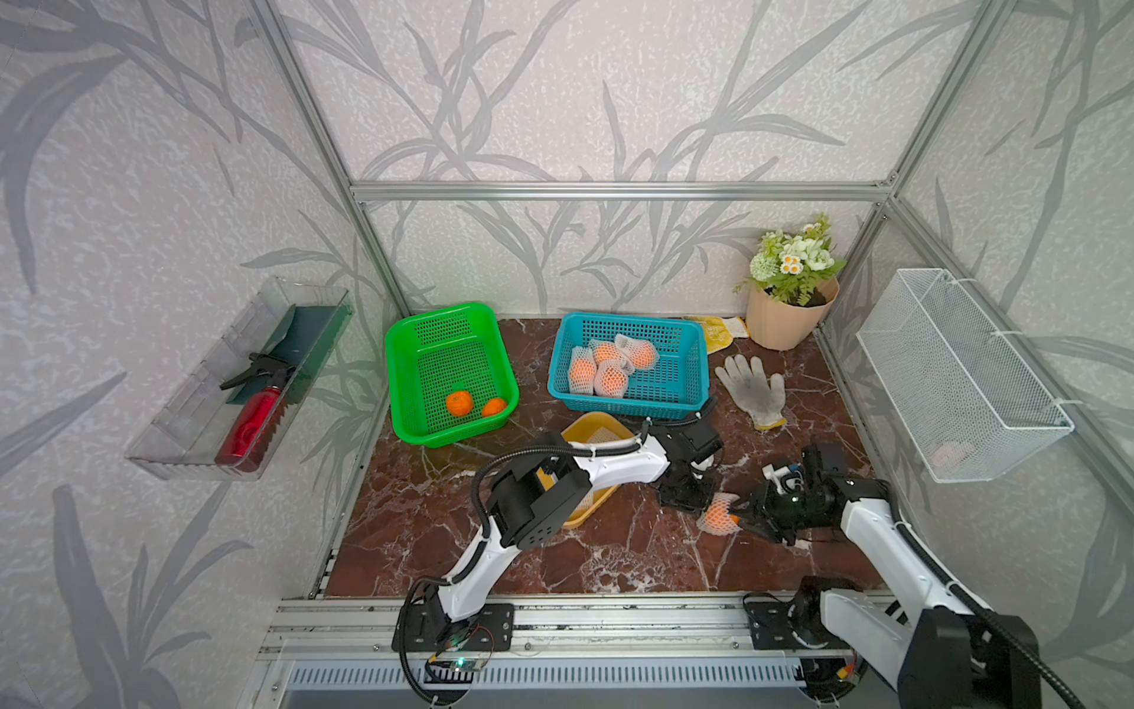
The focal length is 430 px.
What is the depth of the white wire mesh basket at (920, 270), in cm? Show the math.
True size ~ 9.6 cm
Edge pixels: (895, 270), (946, 269)
Size in the image = sqrt((946 - 895)**2 + (270 - 269)**2) = 51 px
Depth = focal length * true size / size in the image = 430 * 9.6 / 51 = 80.9 cm
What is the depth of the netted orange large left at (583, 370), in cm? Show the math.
True size ~ 12.5 cm
Edge pixels: (583, 345), (583, 395)
Size in the image = 395 - 345 = 50 px
Depth = focal length * true size / size in the image = 430 * 12.5 / 50 = 107.5 cm
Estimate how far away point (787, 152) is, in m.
0.92
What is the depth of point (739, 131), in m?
0.89
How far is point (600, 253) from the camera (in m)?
1.12
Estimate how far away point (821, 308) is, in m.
1.02
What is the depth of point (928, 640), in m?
0.41
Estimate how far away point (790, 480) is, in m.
0.79
